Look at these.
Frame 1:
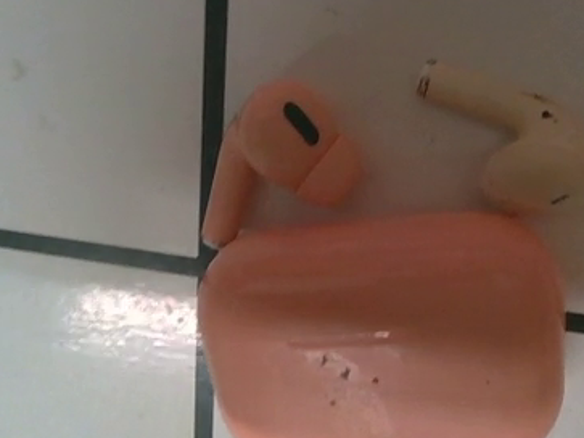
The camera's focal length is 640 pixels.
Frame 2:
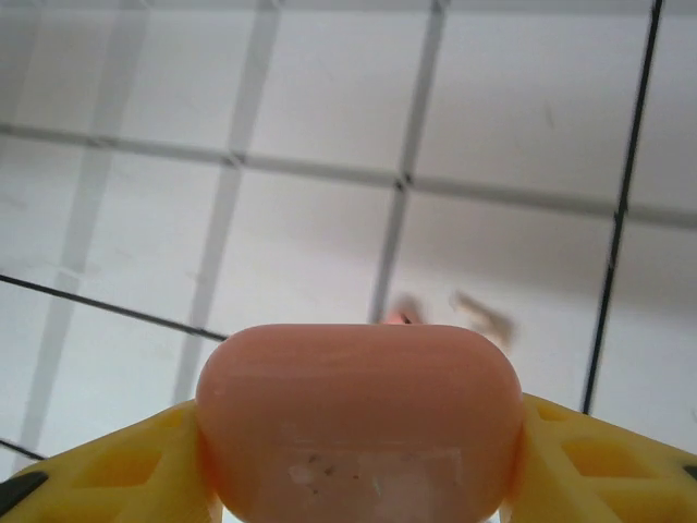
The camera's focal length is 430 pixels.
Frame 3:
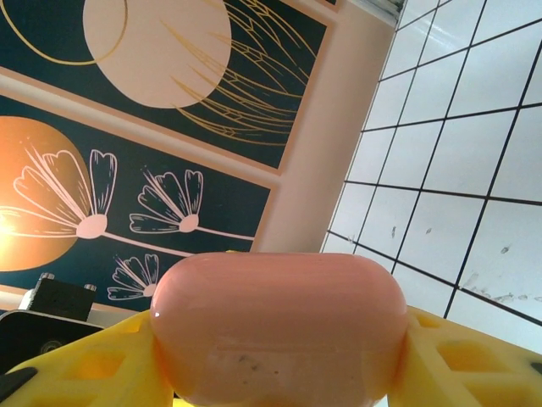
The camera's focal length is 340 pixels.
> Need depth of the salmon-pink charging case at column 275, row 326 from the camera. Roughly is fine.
3 in.
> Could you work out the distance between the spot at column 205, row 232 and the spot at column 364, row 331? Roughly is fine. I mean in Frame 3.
24 in.
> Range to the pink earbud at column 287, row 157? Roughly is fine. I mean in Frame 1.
4 in.
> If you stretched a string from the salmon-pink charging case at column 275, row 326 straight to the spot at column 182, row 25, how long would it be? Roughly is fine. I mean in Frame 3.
26 in.
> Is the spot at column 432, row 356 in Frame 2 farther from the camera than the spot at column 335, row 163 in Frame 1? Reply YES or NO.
NO.
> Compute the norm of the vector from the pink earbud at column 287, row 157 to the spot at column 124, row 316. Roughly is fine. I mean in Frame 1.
2 in.
